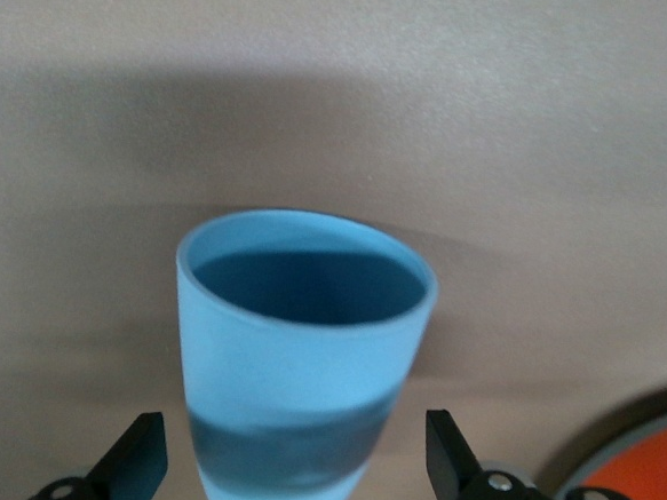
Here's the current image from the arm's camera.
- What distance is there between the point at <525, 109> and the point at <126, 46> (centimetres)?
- 13.6 cm
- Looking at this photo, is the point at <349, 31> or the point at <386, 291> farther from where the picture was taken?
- The point at <386, 291>
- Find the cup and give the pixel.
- <300, 348>
